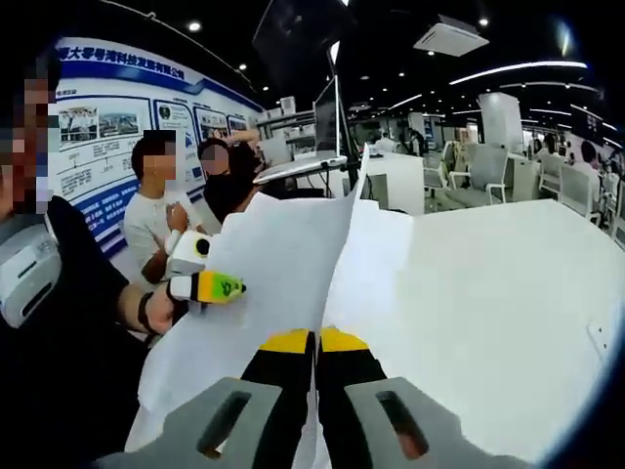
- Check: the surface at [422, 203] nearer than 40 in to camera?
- No.
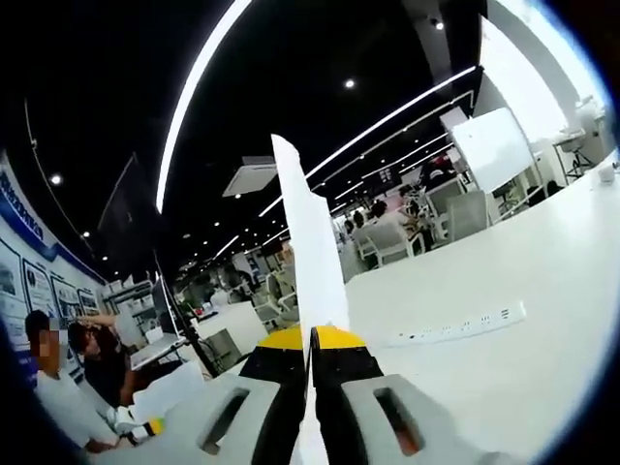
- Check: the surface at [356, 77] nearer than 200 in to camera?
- Yes.
